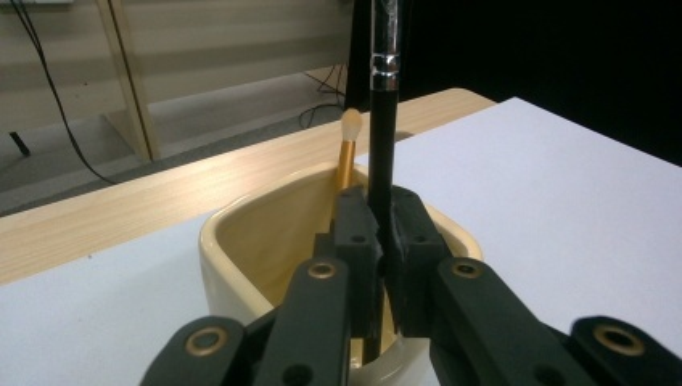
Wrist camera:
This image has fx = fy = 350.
Relative to the camera, is the black brush seen at x=383, y=137 farther off than the spot at x=555, y=245? (Y/N)
N.
Give me the range from the camera to the cream cup seen at x=242, y=248. (Unit: inches) Digits only.
5.5
How far does the black brush seen at x=383, y=137 sit from the cream cup seen at x=242, y=248 (inches)? Digits only.
3.2
Estimate the camera's range to the spot at x=637, y=250. (Unit: inches) Digits only.
12.1
Is the spot at x=192, y=288 nearer to the point the photo was taken from than the spot at x=106, y=139? (Y/N)
Y.
